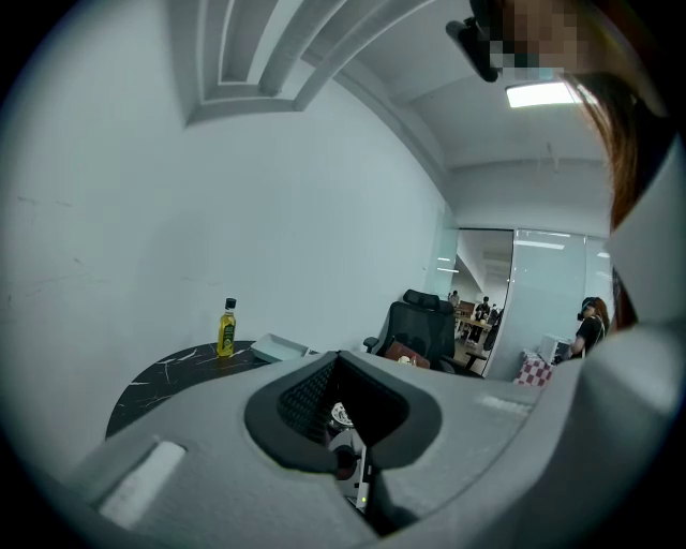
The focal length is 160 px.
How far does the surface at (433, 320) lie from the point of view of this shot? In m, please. 1.401
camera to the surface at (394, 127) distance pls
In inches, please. 57.5
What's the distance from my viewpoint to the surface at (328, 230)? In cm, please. 100.9
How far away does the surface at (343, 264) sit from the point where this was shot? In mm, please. 1115
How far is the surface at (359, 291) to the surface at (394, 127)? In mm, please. 1928
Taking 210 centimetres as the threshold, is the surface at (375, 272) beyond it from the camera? nope
